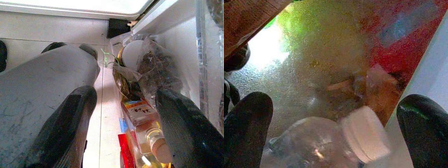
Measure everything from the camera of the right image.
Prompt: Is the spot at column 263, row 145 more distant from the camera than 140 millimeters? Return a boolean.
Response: false

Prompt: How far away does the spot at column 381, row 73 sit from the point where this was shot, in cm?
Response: About 26.5 centimeters.

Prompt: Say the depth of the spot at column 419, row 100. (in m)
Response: 0.091 meters.

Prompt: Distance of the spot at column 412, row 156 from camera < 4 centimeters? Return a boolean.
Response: false

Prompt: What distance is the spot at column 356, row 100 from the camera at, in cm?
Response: Depth: 27.3 centimeters.

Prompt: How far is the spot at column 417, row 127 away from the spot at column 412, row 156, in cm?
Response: About 1.6 centimeters.

